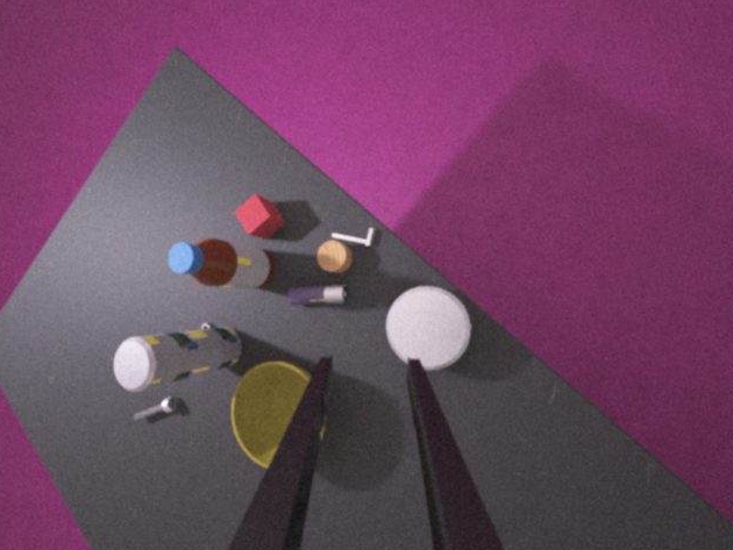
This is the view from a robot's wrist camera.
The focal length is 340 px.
Report the point-to-point distance between the bottle at pixel [223, 264] and the bowl at pixel [267, 407]. Roughly 189 mm.
Distance of the hex key at pixel [355, 238] from the lens? It's roughly 403 mm from the lens.
How far does the hex key at pixel [355, 238] sit from the battery at pixel [318, 294]? Around 79 mm, point to point.
Is it more than 2000 mm from the camera to pixel [196, 40]? no
